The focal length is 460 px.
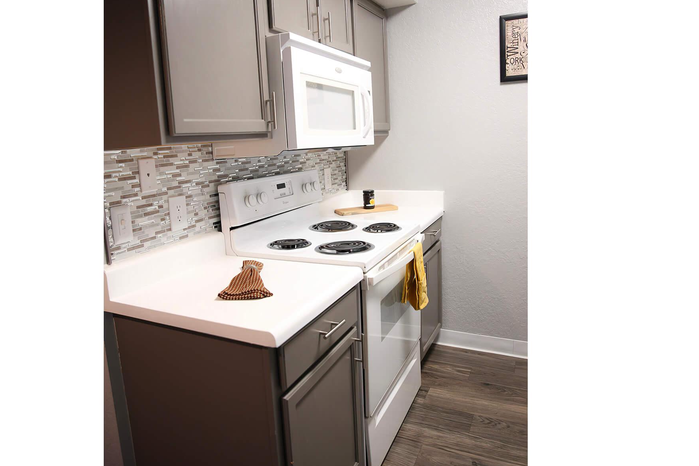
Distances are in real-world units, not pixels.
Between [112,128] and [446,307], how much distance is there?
225cm

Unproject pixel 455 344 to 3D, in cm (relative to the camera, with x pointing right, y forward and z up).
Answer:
(66, 299, -69)

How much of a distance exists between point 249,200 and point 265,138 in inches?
15.6

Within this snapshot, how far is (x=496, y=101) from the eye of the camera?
8.63 ft

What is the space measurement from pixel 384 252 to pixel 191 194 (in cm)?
79

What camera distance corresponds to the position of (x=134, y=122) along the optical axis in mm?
1250

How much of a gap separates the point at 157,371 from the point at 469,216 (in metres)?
2.00

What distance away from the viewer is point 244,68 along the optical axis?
1503 mm

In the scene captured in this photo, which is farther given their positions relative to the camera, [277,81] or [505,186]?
[505,186]

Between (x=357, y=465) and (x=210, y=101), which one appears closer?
(x=210, y=101)

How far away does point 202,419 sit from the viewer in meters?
1.32

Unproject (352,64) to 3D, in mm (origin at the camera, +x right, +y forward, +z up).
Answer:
(14, 2156, 795)

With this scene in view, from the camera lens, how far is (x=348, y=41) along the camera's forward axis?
227 cm

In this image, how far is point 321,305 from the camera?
1.36 meters

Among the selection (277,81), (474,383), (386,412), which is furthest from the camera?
(474,383)

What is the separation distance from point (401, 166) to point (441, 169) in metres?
0.25

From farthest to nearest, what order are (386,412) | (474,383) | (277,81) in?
1. (474,383)
2. (386,412)
3. (277,81)

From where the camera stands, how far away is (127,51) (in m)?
1.21

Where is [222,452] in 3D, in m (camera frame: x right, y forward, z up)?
(-0.36, 1.32, -0.62)

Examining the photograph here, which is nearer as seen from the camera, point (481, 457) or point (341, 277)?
point (341, 277)

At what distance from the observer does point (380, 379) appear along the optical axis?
1.87m

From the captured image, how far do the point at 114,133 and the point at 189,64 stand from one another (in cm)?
30

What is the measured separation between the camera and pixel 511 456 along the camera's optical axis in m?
1.99
